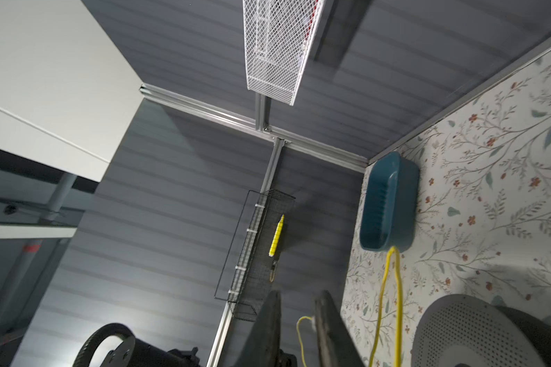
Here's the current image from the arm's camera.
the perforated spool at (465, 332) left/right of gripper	Right.
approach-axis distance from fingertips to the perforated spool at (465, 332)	0.11 m.
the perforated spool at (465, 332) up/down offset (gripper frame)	Down 0.21 m.
